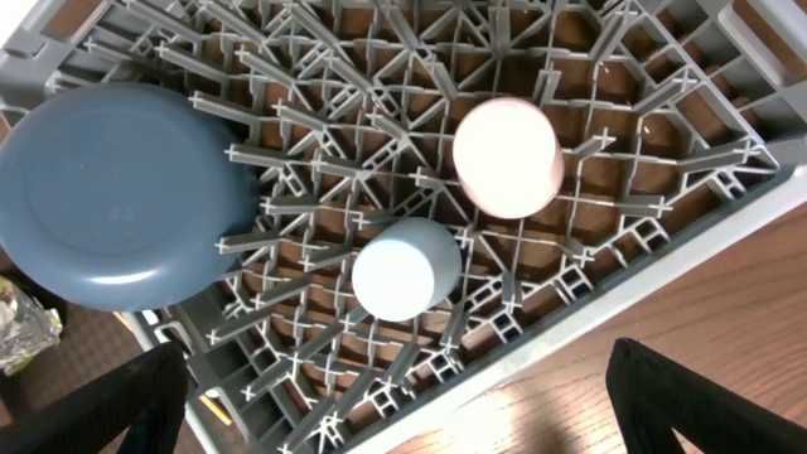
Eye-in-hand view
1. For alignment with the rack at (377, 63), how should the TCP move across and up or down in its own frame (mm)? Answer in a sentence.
In the gripper frame, pointing the fingers straight at the rack at (377, 63) calls for a shift of 22 mm to the left and 51 mm up.
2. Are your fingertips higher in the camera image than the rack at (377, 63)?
No.
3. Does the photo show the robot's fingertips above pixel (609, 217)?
No.
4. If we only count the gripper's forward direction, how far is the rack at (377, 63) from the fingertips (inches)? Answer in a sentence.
Along where the gripper points, the separation between its tips and the rack at (377, 63) is 13 in.
